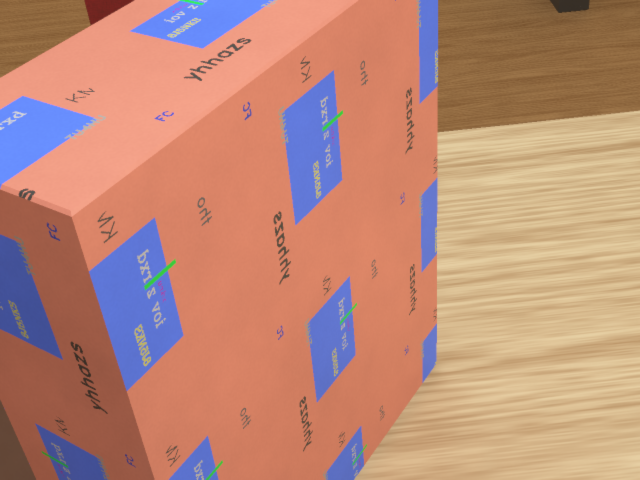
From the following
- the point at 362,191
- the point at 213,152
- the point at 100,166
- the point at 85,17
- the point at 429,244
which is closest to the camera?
the point at 100,166

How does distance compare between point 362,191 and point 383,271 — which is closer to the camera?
point 362,191

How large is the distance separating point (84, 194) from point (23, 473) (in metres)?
0.228

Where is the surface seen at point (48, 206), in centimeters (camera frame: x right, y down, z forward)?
(-5.5, -0.7, 18.1)

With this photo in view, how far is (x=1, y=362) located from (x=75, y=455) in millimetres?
34

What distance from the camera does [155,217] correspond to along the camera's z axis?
0.200 m

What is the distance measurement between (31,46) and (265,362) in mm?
2389

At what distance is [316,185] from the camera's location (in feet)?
0.847

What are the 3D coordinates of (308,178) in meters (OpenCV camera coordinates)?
(-0.003, -0.018, 0.253)

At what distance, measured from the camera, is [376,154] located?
0.937 ft

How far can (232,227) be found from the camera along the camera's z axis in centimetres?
22.7

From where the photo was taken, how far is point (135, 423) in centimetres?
21.7

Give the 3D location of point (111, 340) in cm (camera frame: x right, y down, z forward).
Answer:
(-4.7, 2.3, 19.9)

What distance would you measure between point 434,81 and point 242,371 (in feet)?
0.406

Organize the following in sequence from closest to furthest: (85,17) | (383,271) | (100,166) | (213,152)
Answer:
1. (100,166)
2. (213,152)
3. (383,271)
4. (85,17)

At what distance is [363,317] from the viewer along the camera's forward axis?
314mm

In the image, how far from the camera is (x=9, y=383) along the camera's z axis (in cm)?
24.9

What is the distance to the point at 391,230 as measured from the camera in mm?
313

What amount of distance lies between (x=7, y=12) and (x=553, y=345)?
8.454 ft

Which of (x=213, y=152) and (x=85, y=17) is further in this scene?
(x=85, y=17)

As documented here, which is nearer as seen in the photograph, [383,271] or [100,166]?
[100,166]

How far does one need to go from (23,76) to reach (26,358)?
73 mm

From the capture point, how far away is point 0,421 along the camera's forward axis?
39.2 cm
